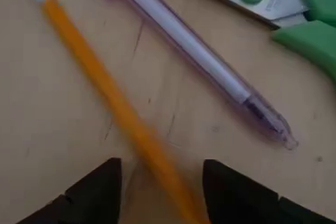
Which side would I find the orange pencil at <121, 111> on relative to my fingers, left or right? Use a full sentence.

With the gripper as reference, the orange pencil at <121, 111> sits to the left.

